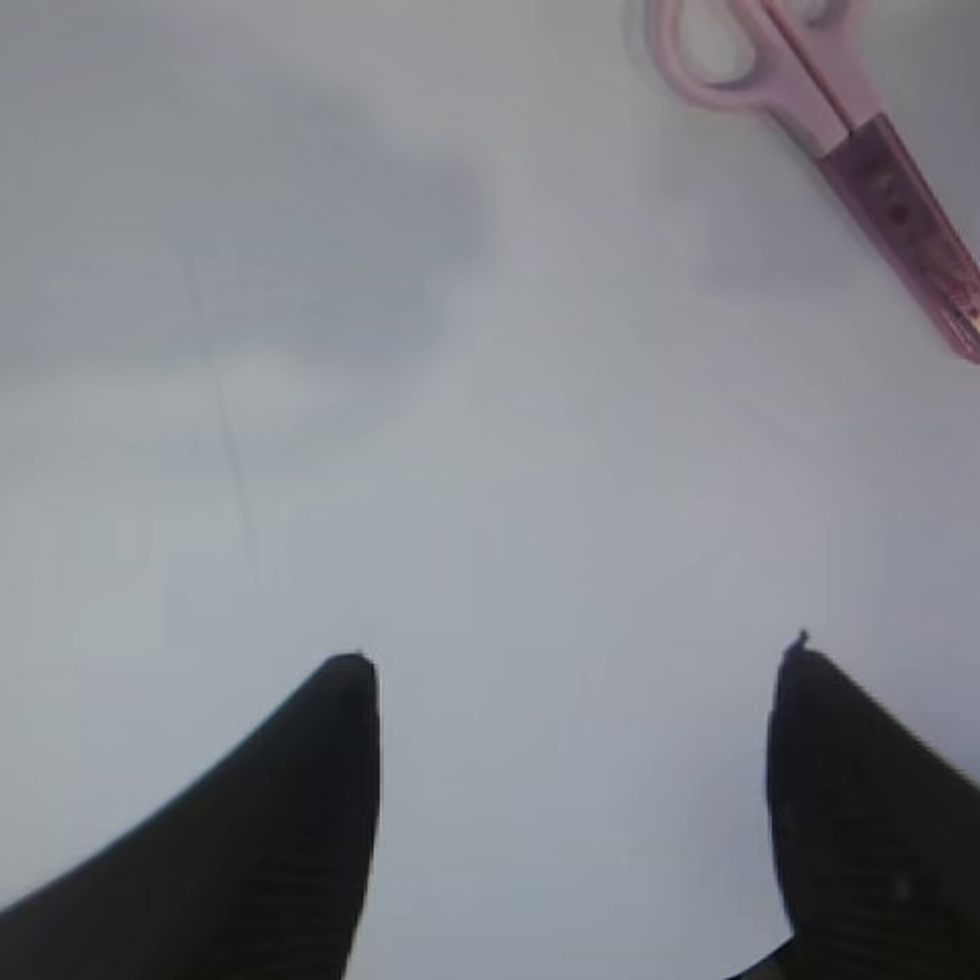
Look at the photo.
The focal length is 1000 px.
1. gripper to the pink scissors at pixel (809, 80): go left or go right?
right
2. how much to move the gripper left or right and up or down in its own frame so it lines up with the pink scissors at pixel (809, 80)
right by 5.5 centimetres, up by 7.0 centimetres
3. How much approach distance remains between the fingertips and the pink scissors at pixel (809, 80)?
15.0 centimetres
